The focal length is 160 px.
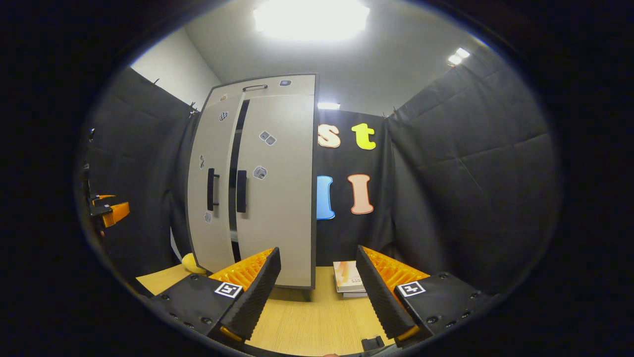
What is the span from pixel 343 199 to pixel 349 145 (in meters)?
0.475

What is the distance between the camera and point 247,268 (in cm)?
10.0

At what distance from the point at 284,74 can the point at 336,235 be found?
1.111m

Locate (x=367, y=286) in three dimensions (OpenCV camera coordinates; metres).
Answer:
(0.043, 0.099, 0.099)

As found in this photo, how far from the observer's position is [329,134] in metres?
1.167

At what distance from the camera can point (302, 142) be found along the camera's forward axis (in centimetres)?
49.4

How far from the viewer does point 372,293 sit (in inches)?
3.31

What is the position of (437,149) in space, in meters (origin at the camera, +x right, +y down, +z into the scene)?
(0.693, -0.215, 0.694)

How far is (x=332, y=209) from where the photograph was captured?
40.91 inches

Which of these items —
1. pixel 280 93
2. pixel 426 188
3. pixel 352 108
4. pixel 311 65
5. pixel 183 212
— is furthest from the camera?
pixel 311 65

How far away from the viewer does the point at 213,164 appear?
0.481 m

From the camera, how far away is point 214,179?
473 mm

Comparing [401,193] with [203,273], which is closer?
[203,273]

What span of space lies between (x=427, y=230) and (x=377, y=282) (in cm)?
92.9

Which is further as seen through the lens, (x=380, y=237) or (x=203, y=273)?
(x=380, y=237)

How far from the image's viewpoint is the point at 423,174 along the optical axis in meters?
0.821

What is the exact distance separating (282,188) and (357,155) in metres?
0.843

